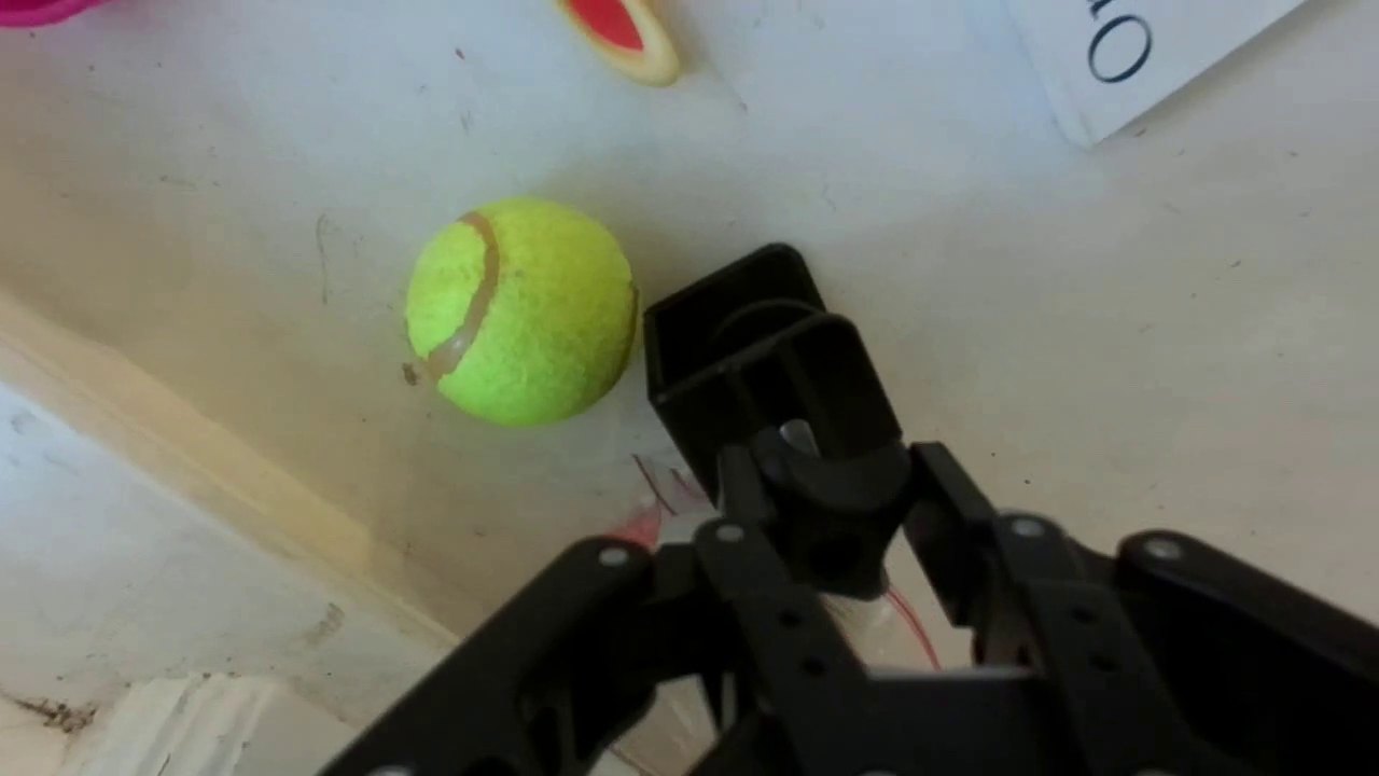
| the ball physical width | 5.8 cm |
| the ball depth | 19.0 cm |
